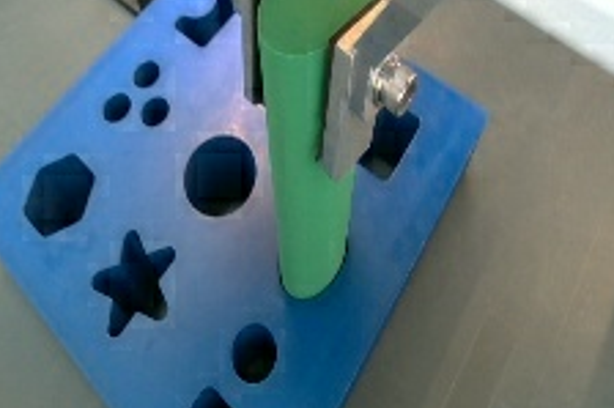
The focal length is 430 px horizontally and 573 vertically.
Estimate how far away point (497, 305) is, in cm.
26.4
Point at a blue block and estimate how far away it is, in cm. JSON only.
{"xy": [231, 390], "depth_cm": 20.7}
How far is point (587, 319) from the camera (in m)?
0.258
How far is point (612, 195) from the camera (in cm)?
28.8
